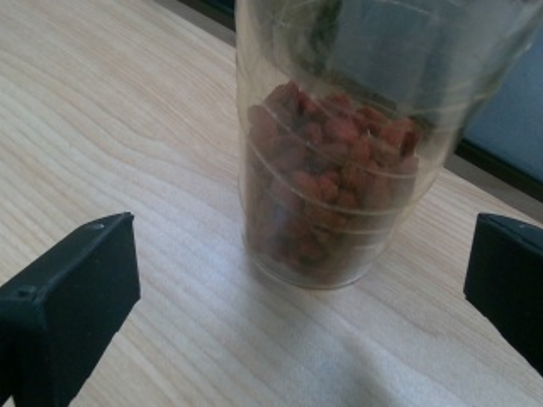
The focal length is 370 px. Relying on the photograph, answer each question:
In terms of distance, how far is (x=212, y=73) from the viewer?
0.222 metres

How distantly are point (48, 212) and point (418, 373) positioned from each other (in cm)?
16.5

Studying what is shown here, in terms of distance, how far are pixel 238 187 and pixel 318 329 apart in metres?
0.074

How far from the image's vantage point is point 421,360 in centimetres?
13.6

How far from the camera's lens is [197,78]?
21.8 cm

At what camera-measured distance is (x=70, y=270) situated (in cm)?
6.3

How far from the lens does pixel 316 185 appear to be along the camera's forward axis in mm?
102

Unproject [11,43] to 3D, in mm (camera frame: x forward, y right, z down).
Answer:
(228, -163, -100)

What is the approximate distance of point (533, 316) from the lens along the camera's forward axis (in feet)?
0.240

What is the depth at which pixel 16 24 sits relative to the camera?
0.784ft

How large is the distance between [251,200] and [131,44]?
166 millimetres

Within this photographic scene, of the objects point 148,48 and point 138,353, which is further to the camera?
point 148,48

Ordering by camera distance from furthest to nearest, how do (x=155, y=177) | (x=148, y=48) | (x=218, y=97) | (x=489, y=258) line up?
(x=148, y=48) → (x=218, y=97) → (x=155, y=177) → (x=489, y=258)

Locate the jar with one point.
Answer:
(336, 143)

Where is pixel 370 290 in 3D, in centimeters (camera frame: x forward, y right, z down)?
(15.0, 4.0, 3.6)

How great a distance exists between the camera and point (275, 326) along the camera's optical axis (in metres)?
0.140

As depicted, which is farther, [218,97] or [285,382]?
[218,97]

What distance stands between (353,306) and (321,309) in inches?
0.52
